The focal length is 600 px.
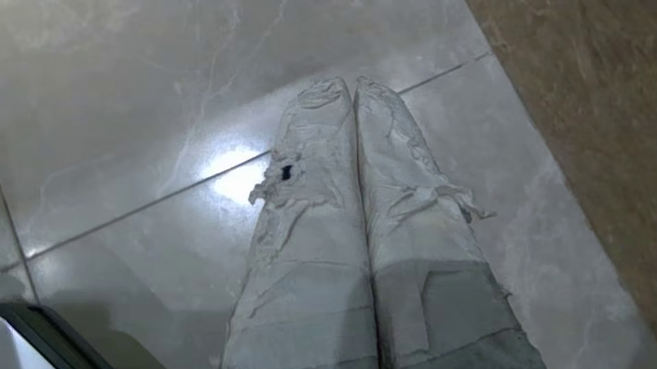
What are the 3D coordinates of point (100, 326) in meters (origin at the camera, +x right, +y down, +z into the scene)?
(-0.240, 0.148, 0.634)

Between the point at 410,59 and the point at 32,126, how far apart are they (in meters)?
0.43

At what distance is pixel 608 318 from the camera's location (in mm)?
647

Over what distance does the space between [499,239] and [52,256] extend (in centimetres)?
47.6

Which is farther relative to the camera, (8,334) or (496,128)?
(496,128)

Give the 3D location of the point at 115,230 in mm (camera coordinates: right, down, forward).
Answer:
(-232, 49, 648)

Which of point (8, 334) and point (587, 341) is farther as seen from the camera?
point (587, 341)

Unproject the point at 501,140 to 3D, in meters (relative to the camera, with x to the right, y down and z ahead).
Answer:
(0.186, -0.049, 0.668)

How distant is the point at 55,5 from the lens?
0.69m

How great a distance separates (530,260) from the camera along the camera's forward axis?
65.2cm

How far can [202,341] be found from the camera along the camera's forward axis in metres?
0.63

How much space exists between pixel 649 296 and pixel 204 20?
0.55m

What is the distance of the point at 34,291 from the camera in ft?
2.09

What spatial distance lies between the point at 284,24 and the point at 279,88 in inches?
3.04

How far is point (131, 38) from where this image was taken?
680 mm

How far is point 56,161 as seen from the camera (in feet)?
2.16

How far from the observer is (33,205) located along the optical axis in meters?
0.65

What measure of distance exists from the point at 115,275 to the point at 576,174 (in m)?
0.49

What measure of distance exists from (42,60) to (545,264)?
1.972 feet

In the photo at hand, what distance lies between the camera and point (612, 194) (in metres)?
0.59
